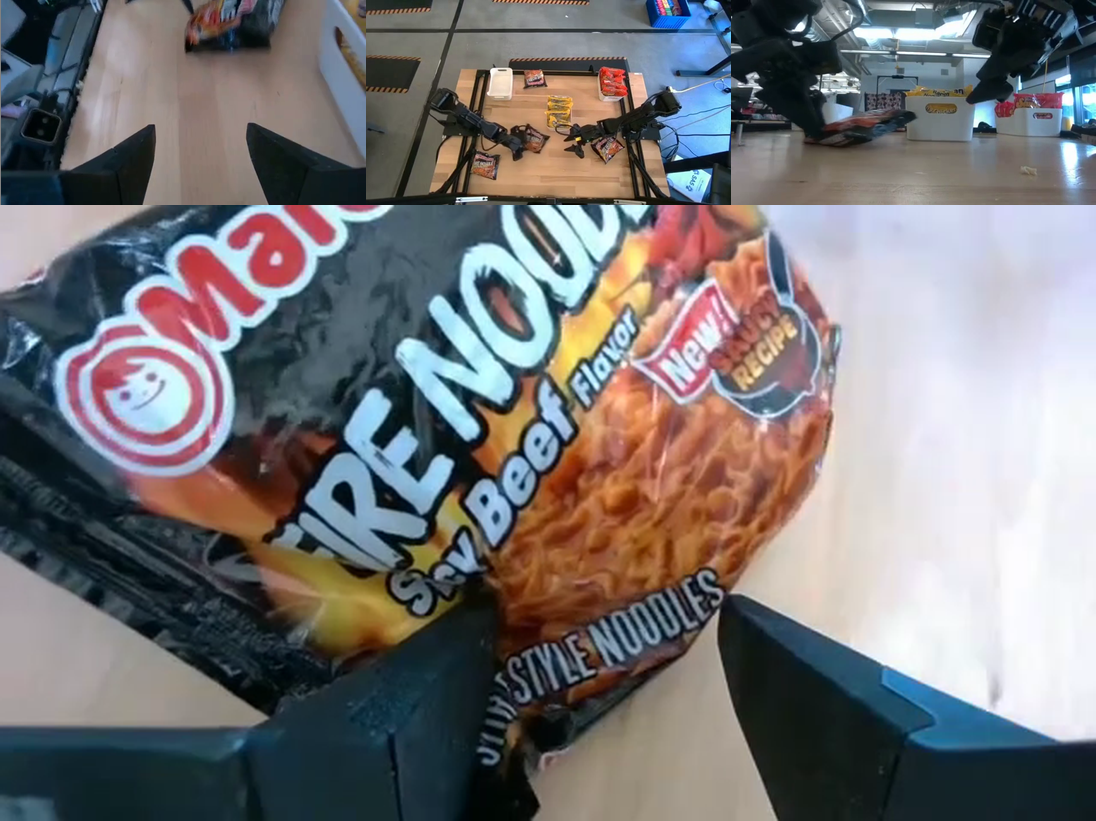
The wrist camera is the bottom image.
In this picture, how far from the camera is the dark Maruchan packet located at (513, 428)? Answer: Roughly 8.8 centimeters.
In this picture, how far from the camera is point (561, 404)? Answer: Roughly 8.9 centimeters.
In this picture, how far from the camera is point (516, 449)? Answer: Roughly 8.9 centimeters.
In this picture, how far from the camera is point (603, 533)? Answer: Roughly 9.4 centimeters.
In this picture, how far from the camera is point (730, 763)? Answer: Roughly 10.8 centimeters.
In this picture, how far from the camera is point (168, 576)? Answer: Roughly 8.6 centimeters.
